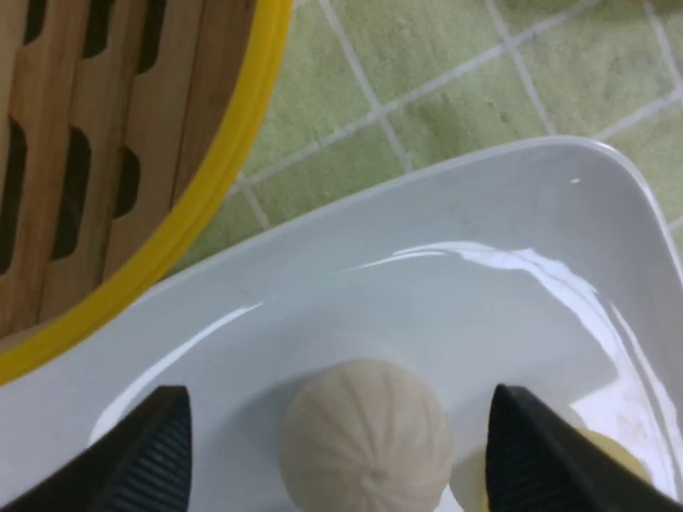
Which has the lower depth value, pixel column 25, row 43 or pixel column 673, row 145?

pixel column 25, row 43

Which has the lower depth value, pixel column 383, row 422 or pixel column 344, row 110?

pixel column 383, row 422

Which has the lower depth value, pixel column 165, row 257 or pixel column 618, row 195?

pixel column 165, row 257

Estimate how far pixel column 344, row 110 lies from pixel column 450, row 81 in the physical scene.

36mm

Would you say pixel column 450, row 81 lies more than 100mm from where the camera is?

yes

